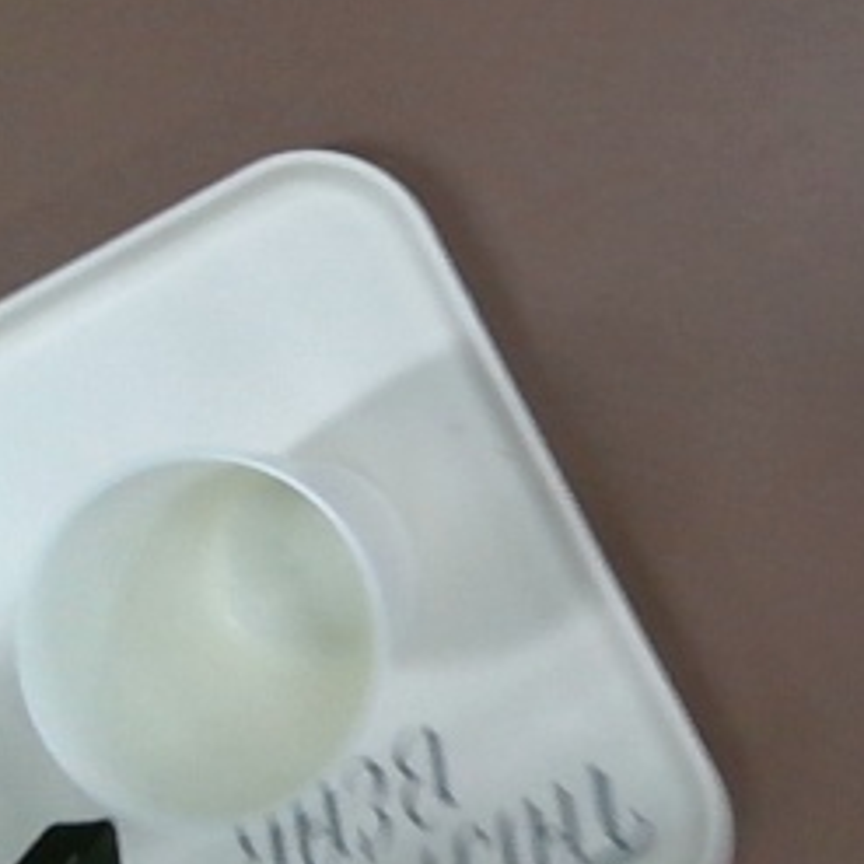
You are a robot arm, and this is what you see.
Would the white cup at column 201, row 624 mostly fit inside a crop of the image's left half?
yes
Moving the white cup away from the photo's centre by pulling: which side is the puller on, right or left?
left
